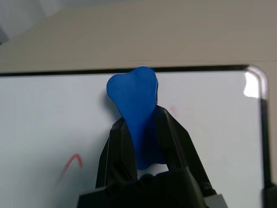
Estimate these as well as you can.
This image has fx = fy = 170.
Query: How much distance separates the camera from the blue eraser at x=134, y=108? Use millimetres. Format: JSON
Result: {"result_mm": 125}
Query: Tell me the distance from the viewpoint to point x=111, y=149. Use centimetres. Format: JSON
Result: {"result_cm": 9.6}
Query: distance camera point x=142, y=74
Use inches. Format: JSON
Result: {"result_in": 5.0}
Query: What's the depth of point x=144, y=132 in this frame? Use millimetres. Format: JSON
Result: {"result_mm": 127}
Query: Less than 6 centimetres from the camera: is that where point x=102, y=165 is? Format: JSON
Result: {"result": false}
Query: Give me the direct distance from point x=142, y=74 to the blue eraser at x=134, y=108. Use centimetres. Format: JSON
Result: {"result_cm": 2.6}
